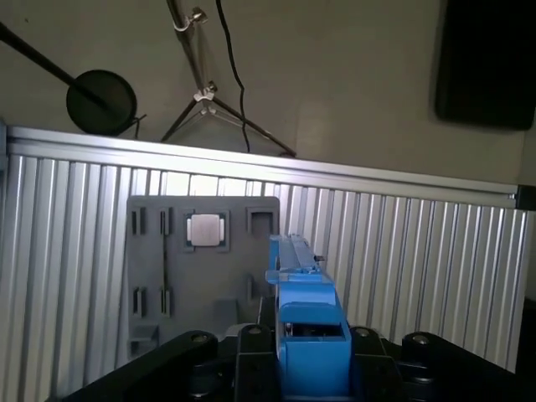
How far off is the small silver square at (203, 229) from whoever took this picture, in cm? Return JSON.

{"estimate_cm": 44.1}

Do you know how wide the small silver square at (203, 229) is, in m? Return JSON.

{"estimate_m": 0.044}

